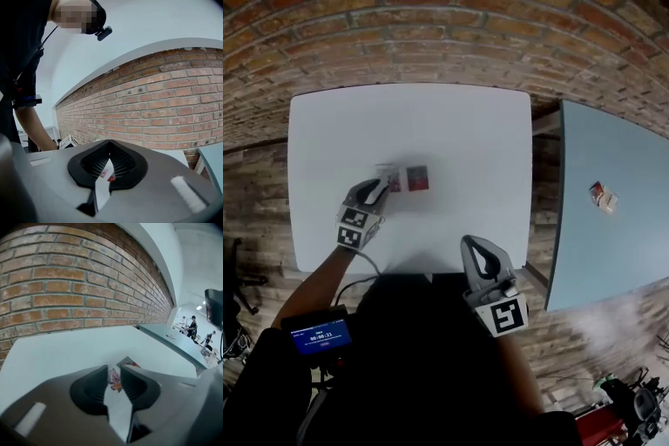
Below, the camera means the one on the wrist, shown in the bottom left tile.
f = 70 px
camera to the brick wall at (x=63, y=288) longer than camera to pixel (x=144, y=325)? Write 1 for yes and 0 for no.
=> 0
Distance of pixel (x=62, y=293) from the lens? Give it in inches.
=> ~8.5in.
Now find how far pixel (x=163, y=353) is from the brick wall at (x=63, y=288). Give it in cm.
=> ~57.9cm.
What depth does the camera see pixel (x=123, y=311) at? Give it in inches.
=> ~18.7in.
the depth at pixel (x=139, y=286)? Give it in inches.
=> ~17.0in.
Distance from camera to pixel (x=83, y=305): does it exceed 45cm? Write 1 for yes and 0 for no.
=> 0
